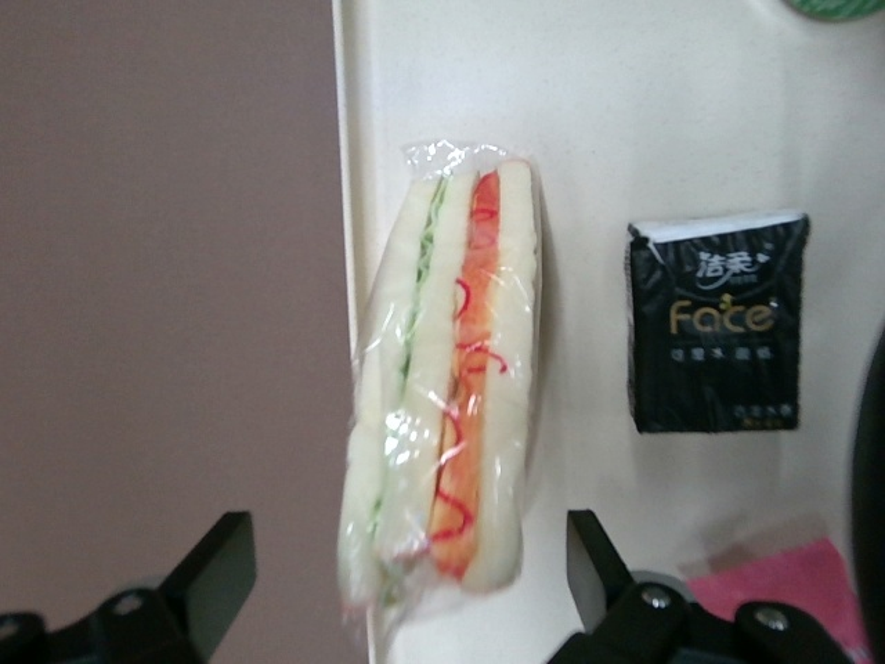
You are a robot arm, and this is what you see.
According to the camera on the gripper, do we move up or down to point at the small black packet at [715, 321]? Up
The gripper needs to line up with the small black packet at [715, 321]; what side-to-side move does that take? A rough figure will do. Right 9 centimetres
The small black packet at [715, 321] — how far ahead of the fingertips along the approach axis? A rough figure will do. Approx. 2 centimetres
